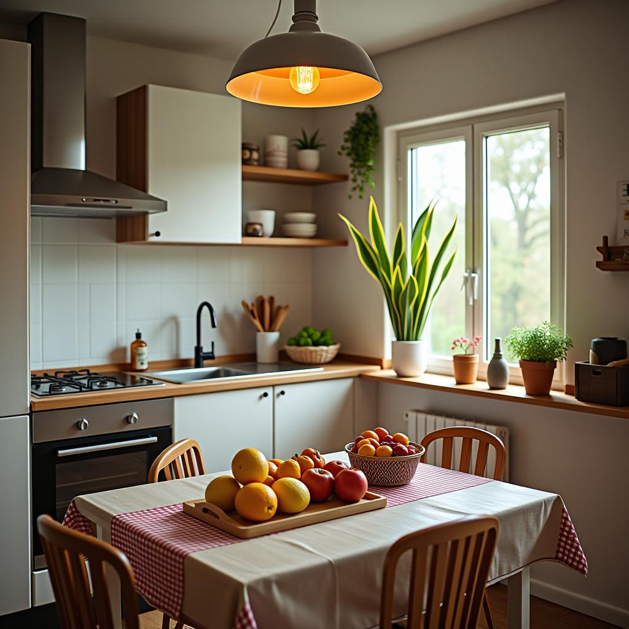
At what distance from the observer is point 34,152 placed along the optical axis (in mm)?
3484

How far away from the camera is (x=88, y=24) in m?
3.63

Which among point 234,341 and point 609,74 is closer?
point 609,74

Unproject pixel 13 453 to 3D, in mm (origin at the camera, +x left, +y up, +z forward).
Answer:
(1213, -559, 3045)

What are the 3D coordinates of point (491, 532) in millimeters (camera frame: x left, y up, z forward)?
(-418, -516, 1787)

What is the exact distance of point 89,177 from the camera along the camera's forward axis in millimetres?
3430

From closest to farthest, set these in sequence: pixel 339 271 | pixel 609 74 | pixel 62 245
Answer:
pixel 609 74 < pixel 62 245 < pixel 339 271

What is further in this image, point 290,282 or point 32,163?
point 290,282

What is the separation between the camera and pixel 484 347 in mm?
3854

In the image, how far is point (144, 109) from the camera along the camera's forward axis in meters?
3.65

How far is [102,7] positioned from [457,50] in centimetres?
171

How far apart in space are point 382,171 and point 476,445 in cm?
161

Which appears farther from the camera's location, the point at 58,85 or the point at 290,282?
the point at 290,282

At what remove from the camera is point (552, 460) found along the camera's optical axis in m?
3.32

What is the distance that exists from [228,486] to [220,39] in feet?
8.64

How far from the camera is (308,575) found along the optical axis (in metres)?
1.66

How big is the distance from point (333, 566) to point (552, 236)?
90.3 inches

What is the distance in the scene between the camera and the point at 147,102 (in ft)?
11.9

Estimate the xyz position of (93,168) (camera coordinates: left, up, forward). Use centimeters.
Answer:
(112, 74, 382)

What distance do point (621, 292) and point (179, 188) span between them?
2.11 m

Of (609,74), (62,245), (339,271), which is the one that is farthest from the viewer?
(339,271)

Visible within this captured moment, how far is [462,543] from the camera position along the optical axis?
172cm

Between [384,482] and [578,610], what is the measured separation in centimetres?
150
